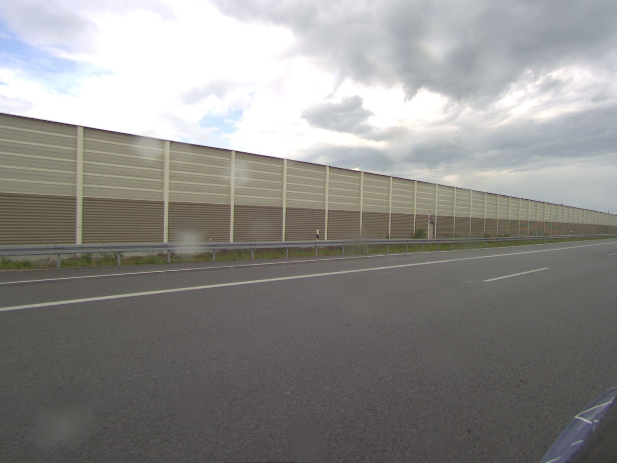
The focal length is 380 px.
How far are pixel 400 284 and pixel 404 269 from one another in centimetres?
360

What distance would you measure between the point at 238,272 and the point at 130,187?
356 inches

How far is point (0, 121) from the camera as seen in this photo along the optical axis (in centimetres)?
1413

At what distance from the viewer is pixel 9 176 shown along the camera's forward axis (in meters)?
14.4

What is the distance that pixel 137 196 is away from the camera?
59.1ft

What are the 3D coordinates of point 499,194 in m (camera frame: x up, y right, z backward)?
(4.45, 23.78, -49.81)

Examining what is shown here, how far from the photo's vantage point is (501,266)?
15.2 m

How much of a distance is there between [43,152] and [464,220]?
39.4 meters

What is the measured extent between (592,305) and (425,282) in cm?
352

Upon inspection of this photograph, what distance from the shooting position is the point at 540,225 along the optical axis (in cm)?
6097

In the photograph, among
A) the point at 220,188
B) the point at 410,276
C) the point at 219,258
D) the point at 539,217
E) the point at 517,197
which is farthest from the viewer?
the point at 539,217

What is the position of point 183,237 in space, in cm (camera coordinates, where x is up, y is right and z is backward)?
(-28, -656, -1961)

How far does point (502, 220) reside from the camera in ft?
165

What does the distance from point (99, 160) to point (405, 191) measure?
1006 inches

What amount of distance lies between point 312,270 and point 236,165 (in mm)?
11301

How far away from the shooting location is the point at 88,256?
15778 millimetres

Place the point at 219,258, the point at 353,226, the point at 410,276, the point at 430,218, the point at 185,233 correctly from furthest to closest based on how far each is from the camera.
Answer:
the point at 430,218 → the point at 353,226 → the point at 185,233 → the point at 219,258 → the point at 410,276

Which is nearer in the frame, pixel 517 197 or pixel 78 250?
pixel 78 250

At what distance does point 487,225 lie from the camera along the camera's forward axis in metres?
47.2

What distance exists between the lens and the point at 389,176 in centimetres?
3277

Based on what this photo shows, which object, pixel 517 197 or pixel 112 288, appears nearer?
pixel 112 288

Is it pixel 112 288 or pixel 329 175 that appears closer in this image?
pixel 112 288

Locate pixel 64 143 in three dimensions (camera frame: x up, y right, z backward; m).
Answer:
(3.65, -10.51, -15.72)
